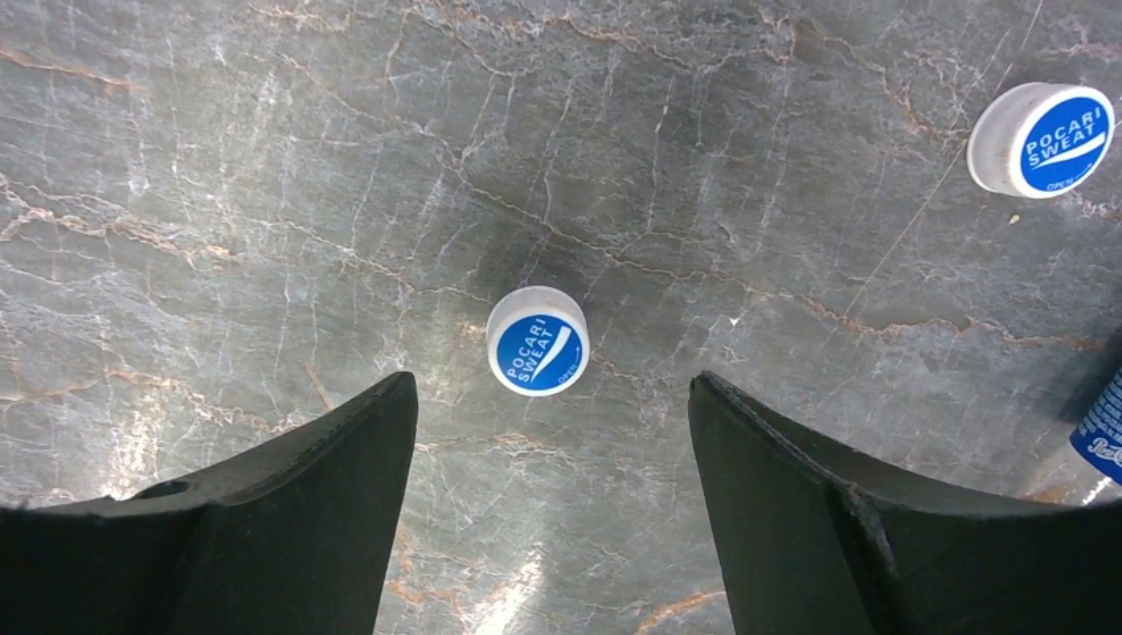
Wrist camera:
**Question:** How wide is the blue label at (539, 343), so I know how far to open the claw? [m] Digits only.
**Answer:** 0.024

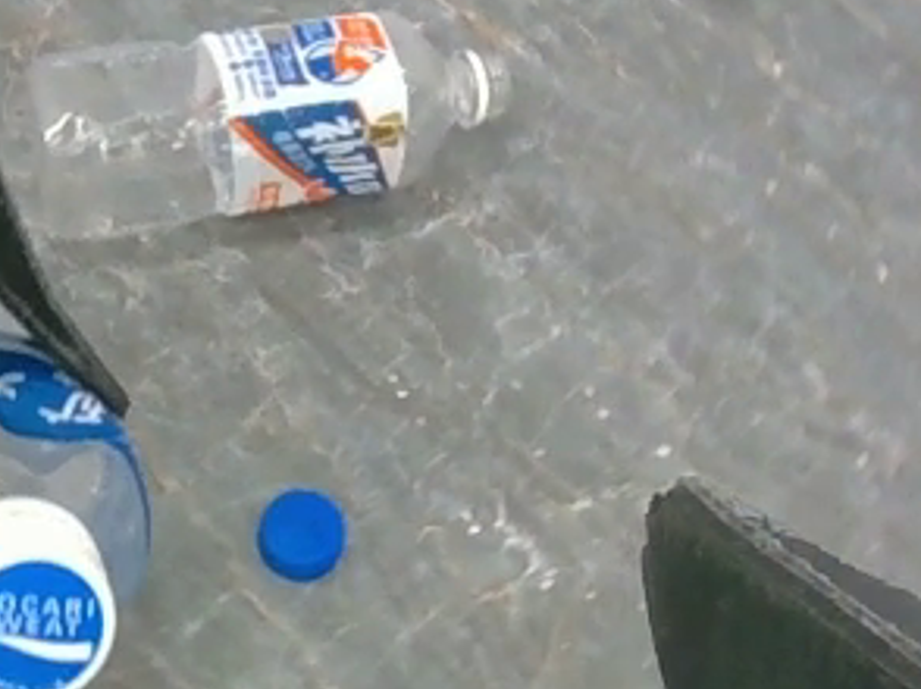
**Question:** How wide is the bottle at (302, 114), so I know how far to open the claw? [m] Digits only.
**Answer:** 0.068

